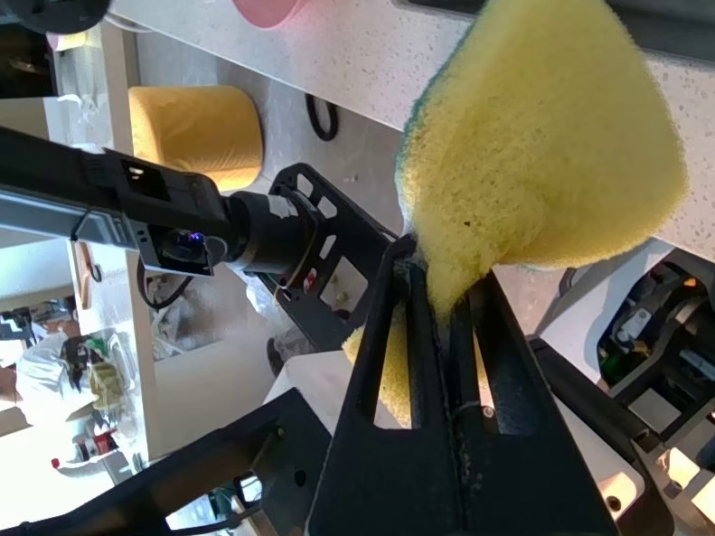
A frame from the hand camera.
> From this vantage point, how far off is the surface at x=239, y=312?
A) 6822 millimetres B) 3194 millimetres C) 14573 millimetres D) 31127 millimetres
B
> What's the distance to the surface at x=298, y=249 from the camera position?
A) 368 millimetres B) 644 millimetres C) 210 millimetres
B
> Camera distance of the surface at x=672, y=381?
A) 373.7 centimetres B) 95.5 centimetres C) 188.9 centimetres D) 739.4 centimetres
B
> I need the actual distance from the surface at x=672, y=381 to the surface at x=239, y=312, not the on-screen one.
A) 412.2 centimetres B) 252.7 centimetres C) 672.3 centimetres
B
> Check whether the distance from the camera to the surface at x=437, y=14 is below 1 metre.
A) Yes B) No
A
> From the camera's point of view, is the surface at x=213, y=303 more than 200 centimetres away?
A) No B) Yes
B
